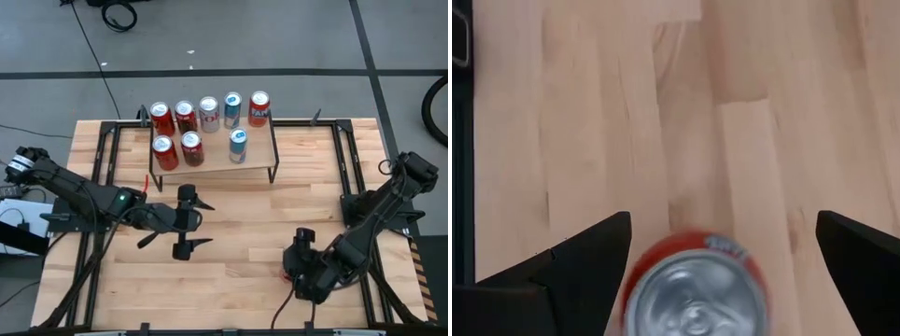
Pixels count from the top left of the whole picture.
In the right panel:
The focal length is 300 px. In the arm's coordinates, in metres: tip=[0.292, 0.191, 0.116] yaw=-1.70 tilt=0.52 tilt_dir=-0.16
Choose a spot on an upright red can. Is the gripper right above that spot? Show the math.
Upright red can: pixel (693, 291)
Where the gripper would land: (709, 220)
Error right in the picture ≈ -0.012 m
Error up in the picture ≈ -0.026 m
Picture right, in the arm's axes = (cos(yaw), sin(yaw)) = (cos(-1.70), sin(-1.70)) = (-0.129, -0.992)
Picture up, in the arm's axes = (-sin(yaw), cos(yaw)) = (0.992, -0.129)
Move = error right · picture right + error up · picture up = -0.012 · (-0.129, -0.992) + (-0.026) · (0.992, -0.129) = (-0.024, 0.015) m
Goal = tip + move = (0.292, 0.191) + (-0.024, 0.015) = (0.268, 0.206) m
Length of the move = √((-0.024)² + 0.015²) = 0.028 m
Lined up (within 0.02 m)? 0.028 ≥ 0.02, so no
